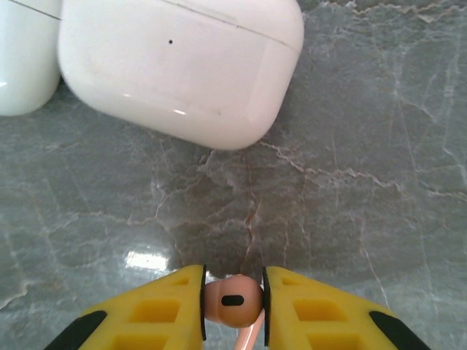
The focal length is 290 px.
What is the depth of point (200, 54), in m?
0.066
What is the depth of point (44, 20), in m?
0.070
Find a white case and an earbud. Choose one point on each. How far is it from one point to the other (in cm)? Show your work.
White case: pixel (197, 71), depth ~ 6.7 cm
Earbud: pixel (232, 298), depth ~ 8.2 cm
Offset in the image plane ~ 6.1 cm
Depth offset = 8.2 - 6.7 = 1.5 cm
Straight-line distance = sqrt(offset in the image plane**2 + depth offset**2) = sqrt(6.1**2 + 1.5**2) = 6.3 cm
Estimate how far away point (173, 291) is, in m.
0.072
